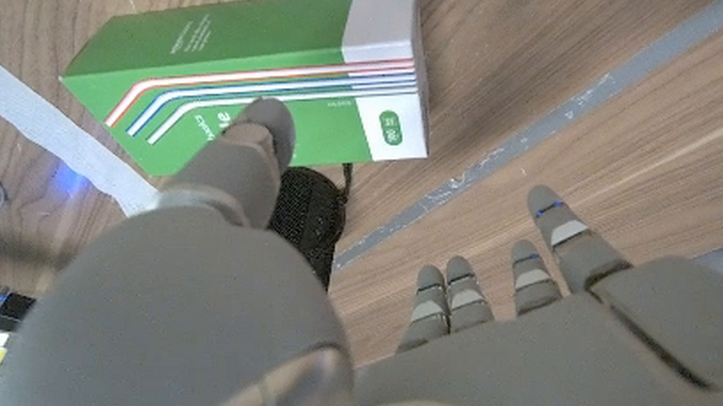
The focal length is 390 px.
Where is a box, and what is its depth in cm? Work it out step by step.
Pixel: (169, 71)
Edges: (80, 100), (422, 67)
Size in the image = sqrt((422 - 80)**2 + (100 - 67)**2) = 344 px
True size ~ 19.5 cm
Depth = focal length * true size / size in the image = 390 * 19.5 / 344 = 22.1 cm
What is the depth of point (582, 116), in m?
0.29
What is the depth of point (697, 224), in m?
0.39
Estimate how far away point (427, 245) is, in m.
0.44
